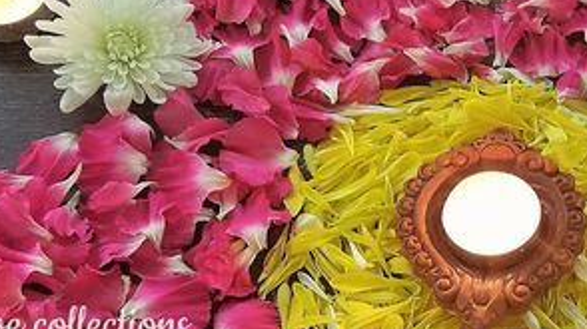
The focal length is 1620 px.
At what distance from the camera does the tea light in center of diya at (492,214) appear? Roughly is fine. Its depth is about 57cm.
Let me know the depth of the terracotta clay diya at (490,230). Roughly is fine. 57cm, roughly.
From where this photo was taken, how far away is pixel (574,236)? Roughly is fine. Depth: 58cm.
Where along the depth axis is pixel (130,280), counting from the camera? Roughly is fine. Estimated at 59cm.
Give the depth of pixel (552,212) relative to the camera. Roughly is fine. I'd estimate 58cm.
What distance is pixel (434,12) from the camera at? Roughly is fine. About 63cm from the camera.
